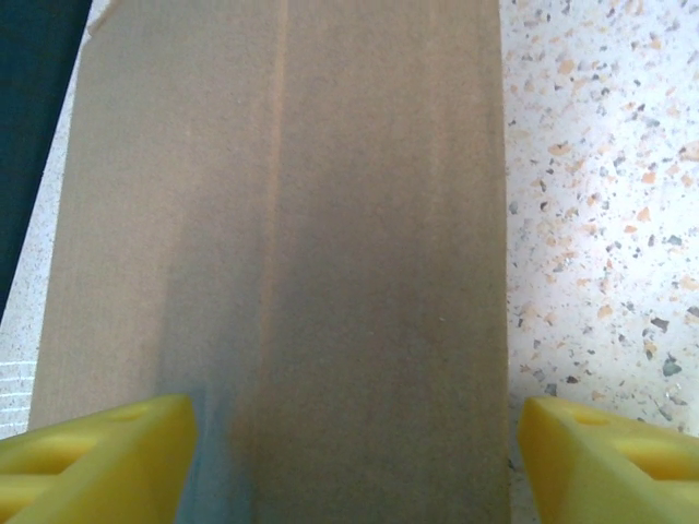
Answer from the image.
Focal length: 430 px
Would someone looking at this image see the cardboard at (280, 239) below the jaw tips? No.
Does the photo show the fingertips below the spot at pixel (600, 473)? No.
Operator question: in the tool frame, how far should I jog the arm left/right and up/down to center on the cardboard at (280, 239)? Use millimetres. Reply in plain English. To line the gripper up with the cardboard at (280, 239) in its own frame, it should move 18 millimetres left and 31 millimetres up.
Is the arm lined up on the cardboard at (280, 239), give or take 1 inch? No
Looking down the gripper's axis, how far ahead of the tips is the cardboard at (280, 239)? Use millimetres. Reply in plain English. Measured along the approach axis, the fingertips are short of the cardboard at (280, 239) by 26 millimetres.
